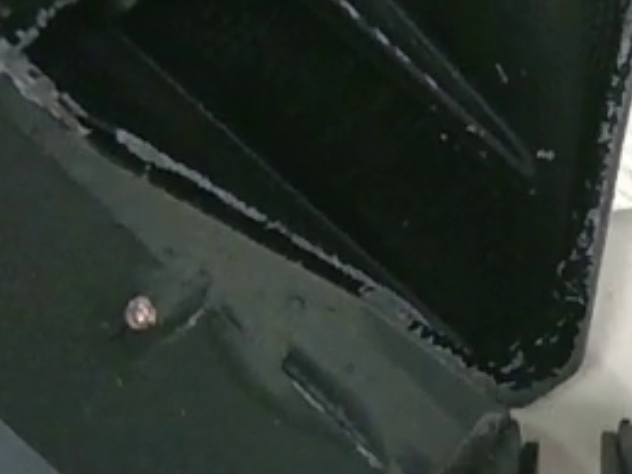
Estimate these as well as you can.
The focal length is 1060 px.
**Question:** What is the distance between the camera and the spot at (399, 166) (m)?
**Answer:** 0.115 m

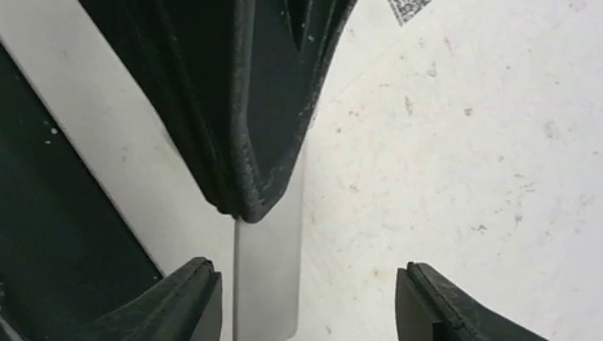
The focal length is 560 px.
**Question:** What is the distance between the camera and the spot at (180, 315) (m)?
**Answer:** 0.113 m

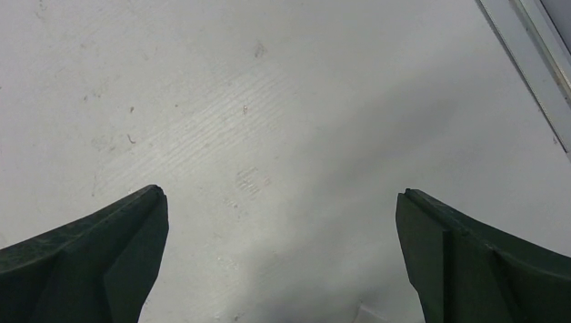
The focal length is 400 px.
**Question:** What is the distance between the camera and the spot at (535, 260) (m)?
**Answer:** 0.078 m

